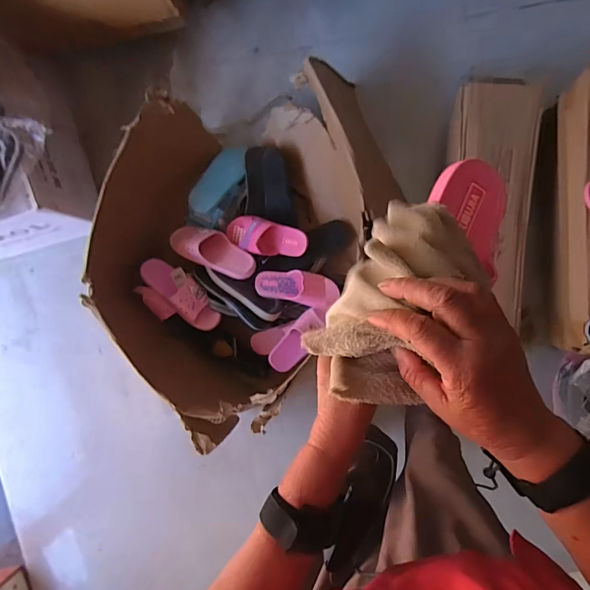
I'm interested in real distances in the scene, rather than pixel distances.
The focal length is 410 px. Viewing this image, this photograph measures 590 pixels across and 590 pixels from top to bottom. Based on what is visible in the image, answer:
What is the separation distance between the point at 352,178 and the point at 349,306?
702 millimetres

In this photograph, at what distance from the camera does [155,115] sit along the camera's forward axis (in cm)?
103.6

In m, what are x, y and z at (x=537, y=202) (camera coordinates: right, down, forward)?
(0.702, -0.258, 1.133)

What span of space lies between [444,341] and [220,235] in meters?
0.956

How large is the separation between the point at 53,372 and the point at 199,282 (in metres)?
0.602

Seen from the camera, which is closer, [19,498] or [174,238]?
[174,238]

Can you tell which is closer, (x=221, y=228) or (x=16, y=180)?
(x=16, y=180)

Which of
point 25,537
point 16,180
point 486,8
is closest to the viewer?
point 16,180

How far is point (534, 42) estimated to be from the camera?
1.157 metres

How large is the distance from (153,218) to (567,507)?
108.9 centimetres

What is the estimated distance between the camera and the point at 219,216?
46.67 inches

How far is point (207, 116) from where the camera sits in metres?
1.228

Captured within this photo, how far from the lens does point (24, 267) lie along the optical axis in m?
1.314

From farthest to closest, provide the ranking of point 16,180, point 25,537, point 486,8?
point 25,537, point 486,8, point 16,180

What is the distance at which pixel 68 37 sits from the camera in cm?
111.3

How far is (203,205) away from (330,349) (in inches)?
36.16

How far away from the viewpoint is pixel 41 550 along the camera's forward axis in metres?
1.341

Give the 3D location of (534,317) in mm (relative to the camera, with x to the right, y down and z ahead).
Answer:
(742, 76, 1171)

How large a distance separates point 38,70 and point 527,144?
118.9 cm

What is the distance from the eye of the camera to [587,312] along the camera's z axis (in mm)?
878

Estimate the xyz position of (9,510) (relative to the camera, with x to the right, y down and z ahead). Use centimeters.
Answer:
(-88.0, 68.7, 132.0)

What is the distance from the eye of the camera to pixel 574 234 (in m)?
0.911
